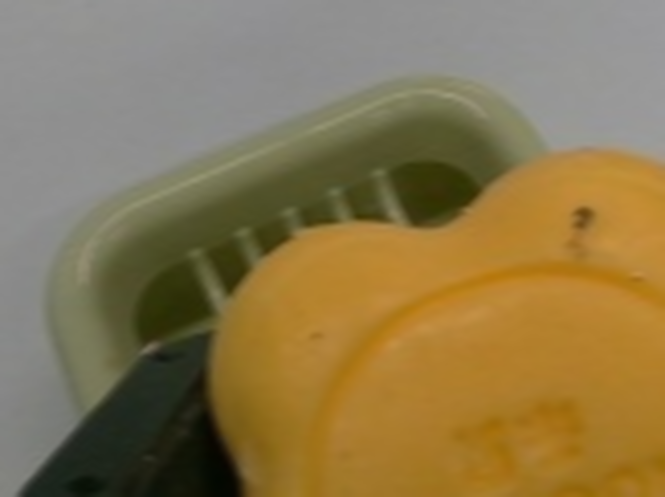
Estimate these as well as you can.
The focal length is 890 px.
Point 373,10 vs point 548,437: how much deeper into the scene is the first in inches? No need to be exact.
6 inches.
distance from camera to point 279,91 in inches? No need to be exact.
8 inches.
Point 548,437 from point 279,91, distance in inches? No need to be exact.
6 inches.
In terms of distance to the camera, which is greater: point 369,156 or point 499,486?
Point 369,156.
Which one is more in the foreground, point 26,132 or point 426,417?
Point 426,417.
